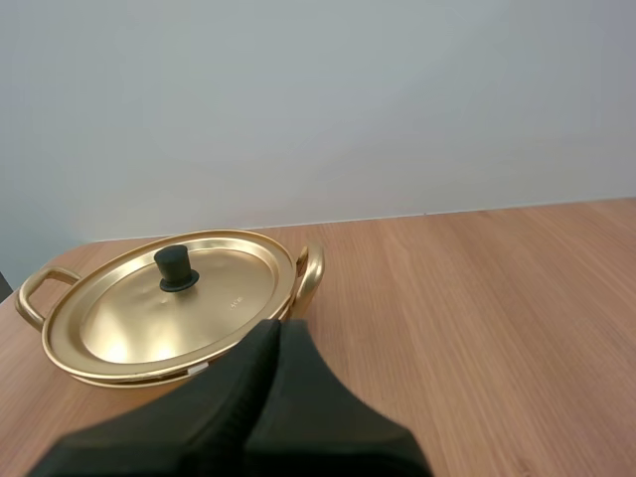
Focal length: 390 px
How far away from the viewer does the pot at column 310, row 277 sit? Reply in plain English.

Estimated at 24.8 cm.

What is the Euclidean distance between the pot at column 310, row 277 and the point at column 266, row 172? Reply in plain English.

I'd say 25.1 cm.

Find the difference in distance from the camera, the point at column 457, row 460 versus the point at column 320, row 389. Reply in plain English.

Roughly 14.9 cm.

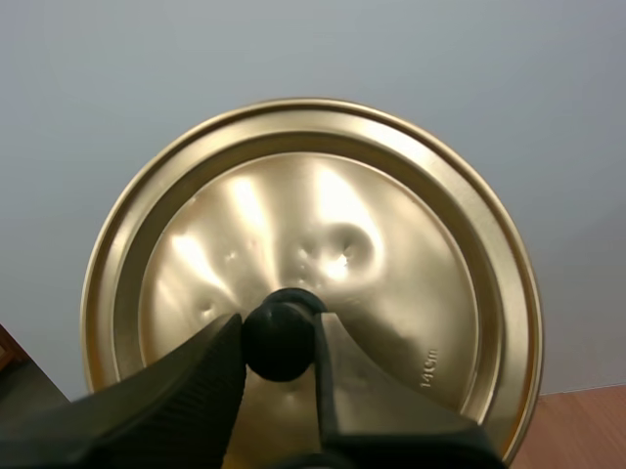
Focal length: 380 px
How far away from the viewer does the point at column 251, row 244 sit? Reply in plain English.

Estimated at 16.5 cm.

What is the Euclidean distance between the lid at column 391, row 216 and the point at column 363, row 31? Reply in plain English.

I'd say 22.5 cm.

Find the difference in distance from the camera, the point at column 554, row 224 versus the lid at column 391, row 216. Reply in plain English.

Roughly 25.0 cm.

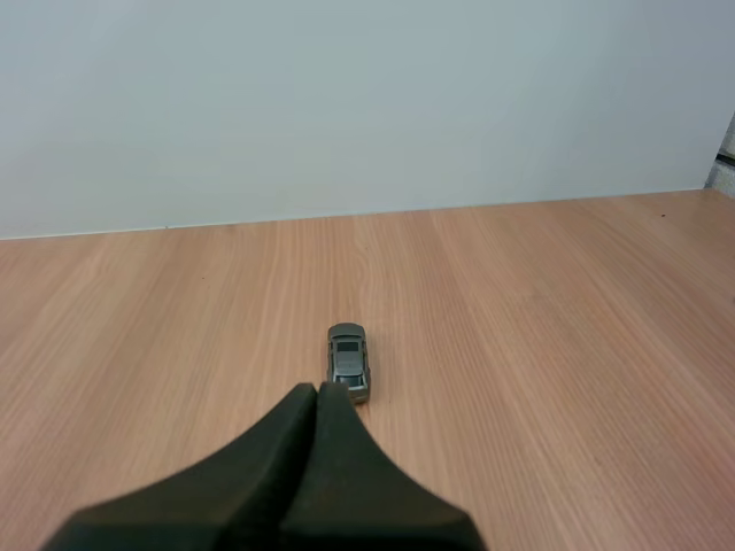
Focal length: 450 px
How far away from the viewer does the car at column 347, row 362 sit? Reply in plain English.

Estimated at 27.5 cm.

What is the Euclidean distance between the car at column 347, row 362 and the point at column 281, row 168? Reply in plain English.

I'd say 25.3 cm.

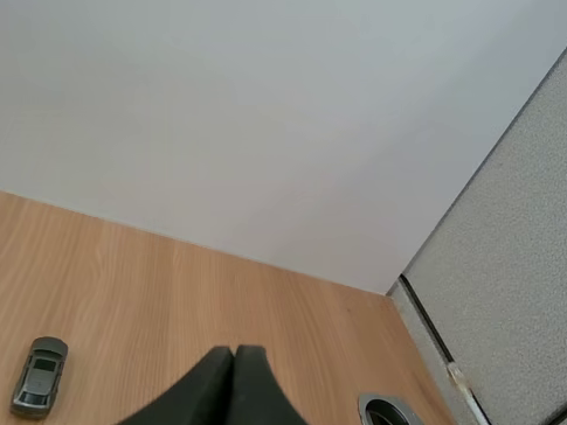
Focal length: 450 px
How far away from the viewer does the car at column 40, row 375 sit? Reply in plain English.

Estimated at 31.0 cm.

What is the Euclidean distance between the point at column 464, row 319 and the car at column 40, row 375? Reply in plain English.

I'd say 45.1 cm.

